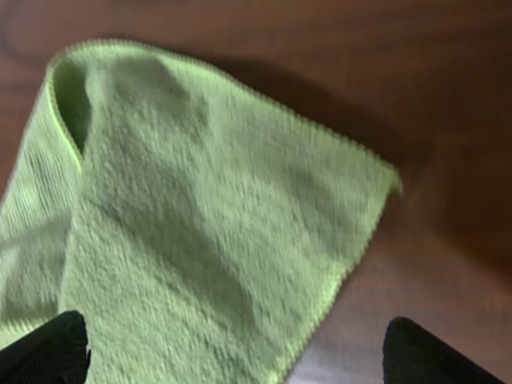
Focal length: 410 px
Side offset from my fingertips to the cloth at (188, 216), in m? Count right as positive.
-0.018
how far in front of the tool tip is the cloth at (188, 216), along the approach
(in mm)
69
